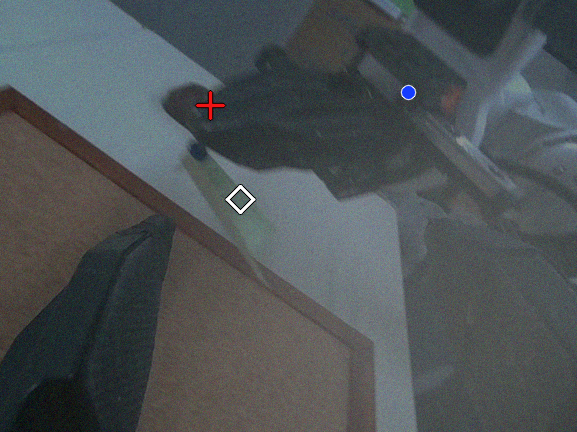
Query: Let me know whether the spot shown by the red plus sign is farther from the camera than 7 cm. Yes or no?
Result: Yes.
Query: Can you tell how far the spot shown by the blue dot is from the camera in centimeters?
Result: 15.7
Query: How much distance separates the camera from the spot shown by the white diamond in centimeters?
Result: 15.0
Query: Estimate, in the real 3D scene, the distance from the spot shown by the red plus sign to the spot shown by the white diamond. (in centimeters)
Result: 3.5
